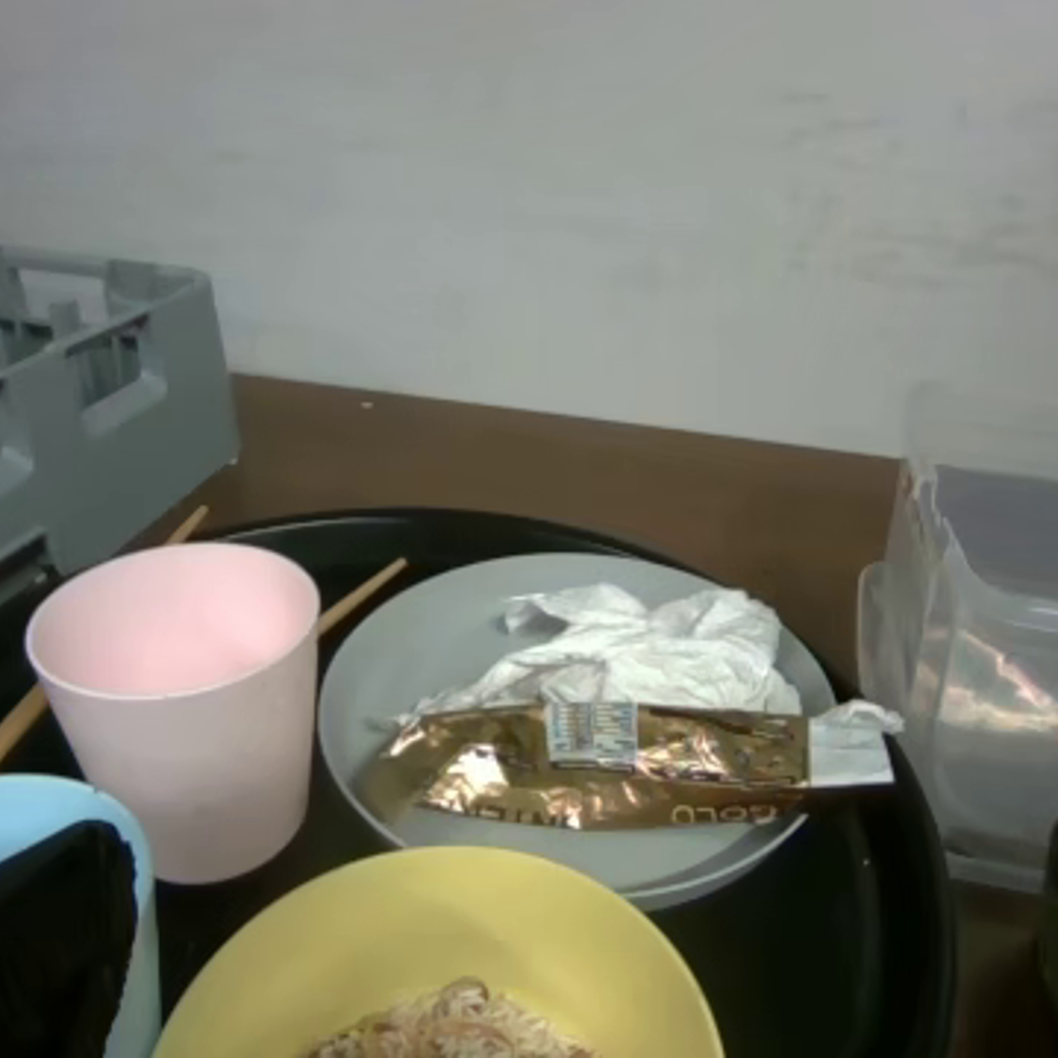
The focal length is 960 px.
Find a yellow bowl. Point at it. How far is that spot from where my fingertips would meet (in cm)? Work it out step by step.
Where the fingertips would meet: at (580, 876), depth ≈ 9.5 cm
Yellow bowl: at (430, 915), depth ≈ 25.1 cm
Forward = object depth - fingertip depth = 25.1 - 9.5 = 15.6 cm
Right of the fingertips ≈ -4.0 cm
Down from the fingertips ≈ 6.8 cm
Straight-line distance = sqrt(forward^2 + right^2 + down^2) = sqrt(15.6^2 + (-4.0)^2 + 6.8^2) = 17.5 cm
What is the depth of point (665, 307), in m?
0.596
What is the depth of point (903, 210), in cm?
54.6
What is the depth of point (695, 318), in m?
0.596
